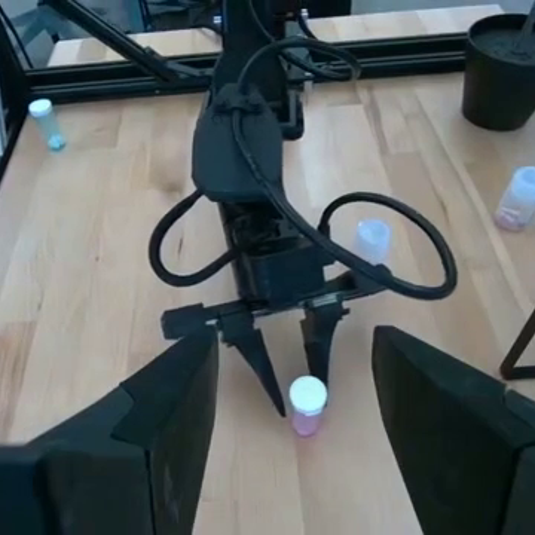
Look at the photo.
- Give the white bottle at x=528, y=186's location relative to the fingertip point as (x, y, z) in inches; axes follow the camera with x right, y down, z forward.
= [10.2, -3.7, 13.8]
